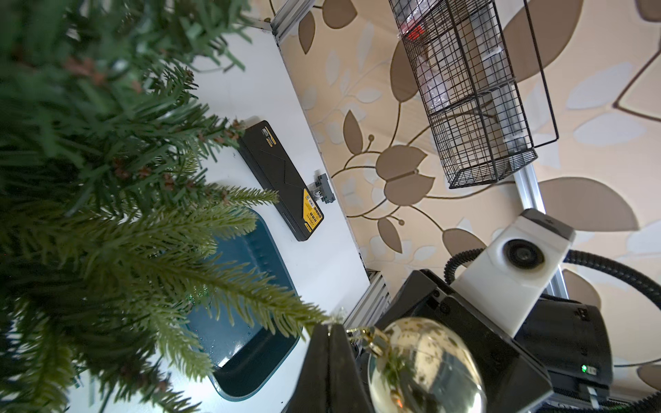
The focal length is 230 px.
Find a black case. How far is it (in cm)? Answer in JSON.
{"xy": [262, 152], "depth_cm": 46.9}
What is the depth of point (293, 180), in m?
0.51
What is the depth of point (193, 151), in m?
0.11
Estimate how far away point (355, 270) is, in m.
0.65
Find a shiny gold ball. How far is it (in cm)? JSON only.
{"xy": [425, 377], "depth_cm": 11.1}
